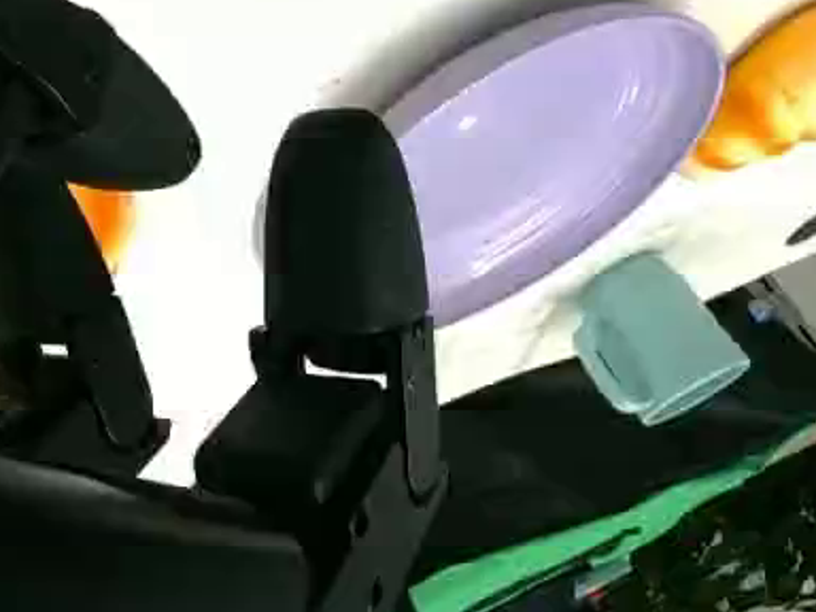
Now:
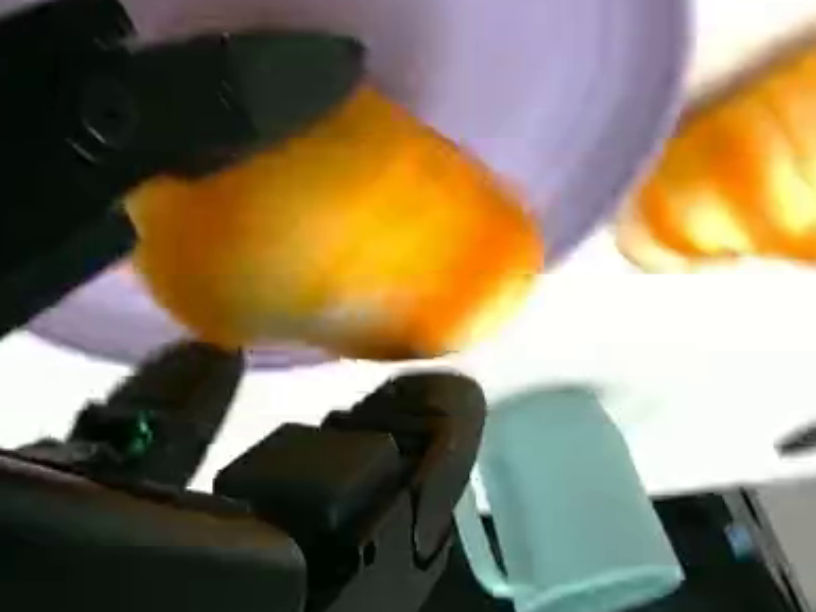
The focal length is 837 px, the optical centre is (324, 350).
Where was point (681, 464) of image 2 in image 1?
[717, 276]
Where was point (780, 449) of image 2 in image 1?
[790, 242]
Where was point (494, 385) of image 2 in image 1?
[587, 270]
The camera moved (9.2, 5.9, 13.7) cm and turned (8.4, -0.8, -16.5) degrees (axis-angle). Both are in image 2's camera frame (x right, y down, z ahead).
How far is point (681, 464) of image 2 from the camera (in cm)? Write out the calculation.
Same point in image 1: (717, 276)
Lens distortion: small
With the camera's turn undone = (717, 276) rotated by (-8.4, 0.8, 16.5) degrees = (722, 515)
Parallax in y = 515 - 464 = 51 px
Pixels from centre = 515 - 350 = 165 px
Depth = (focal length * move down - pixels from centre * move ahead) / parallax = (837 * 5.9 - 165 * 13.7) / 51 = (4938.3 - 2260.5) / 51 = 2677.8 / 51 = 52.5 cm
